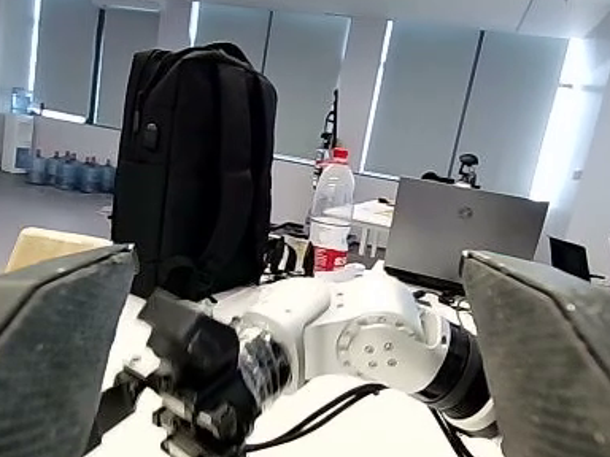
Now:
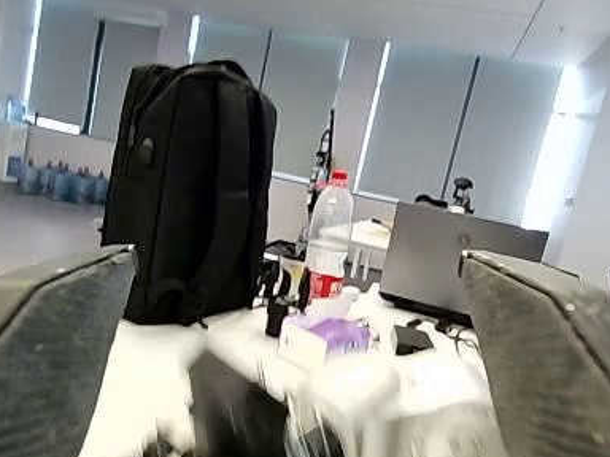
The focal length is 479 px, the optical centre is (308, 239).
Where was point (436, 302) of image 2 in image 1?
[439, 275]
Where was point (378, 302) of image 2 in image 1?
[383, 277]
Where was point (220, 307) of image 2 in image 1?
[228, 282]
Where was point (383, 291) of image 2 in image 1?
[388, 266]
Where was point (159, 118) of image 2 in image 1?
[162, 102]
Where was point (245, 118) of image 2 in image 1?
[245, 99]
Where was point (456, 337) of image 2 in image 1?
[458, 307]
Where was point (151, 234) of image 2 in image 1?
[159, 215]
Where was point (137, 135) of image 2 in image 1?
[141, 120]
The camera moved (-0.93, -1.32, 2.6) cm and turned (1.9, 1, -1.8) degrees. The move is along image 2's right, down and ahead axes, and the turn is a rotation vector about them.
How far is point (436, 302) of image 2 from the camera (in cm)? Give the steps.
Match in image 1: (439, 275)
Lens distortion: small
Without the rotation = (439, 275) rotated by (-1.9, -1, 1.8) degrees = (429, 295)
Shift in x = 429 − 436 = -7 px, too small to triangulate
Depth ≈ 118.8 cm
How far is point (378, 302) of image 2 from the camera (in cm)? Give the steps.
Match in image 1: (383, 277)
Lens distortion: small
Without the rotation = (383, 277) rotated by (-1.9, -1, 1.8) degrees = (373, 295)
Shift in y = 295 − 302 = -7 px, too small to triangulate
Depth ≈ 126.2 cm
